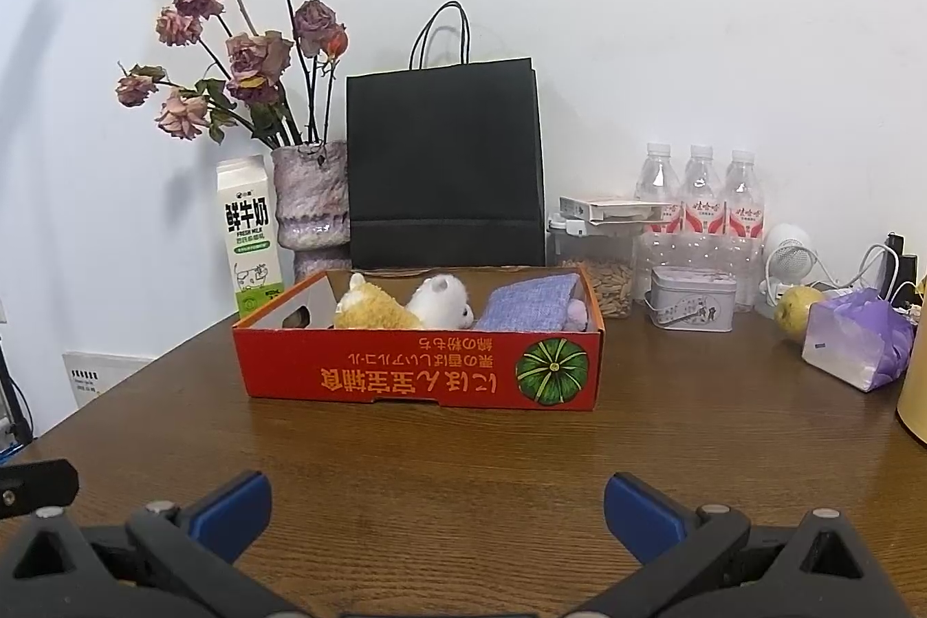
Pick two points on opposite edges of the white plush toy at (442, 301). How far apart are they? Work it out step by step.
Real size ~ 5.8 cm
Opposite edges: (408, 301), (468, 301)
Size in pixels = 468 - 408 = 60 px
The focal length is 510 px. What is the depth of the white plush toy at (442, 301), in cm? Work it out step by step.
Distance from the camera = focal length * real size / size in pixels = 510 * 5.8 / 60 = 49.3 cm
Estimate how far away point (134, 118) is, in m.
0.813
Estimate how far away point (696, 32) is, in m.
0.539
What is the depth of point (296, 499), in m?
0.328
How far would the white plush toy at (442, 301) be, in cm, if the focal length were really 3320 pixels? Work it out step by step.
Distance from the camera = focal length * real size / size in pixels = 3320 * 5.8 / 60 = 320.9 cm
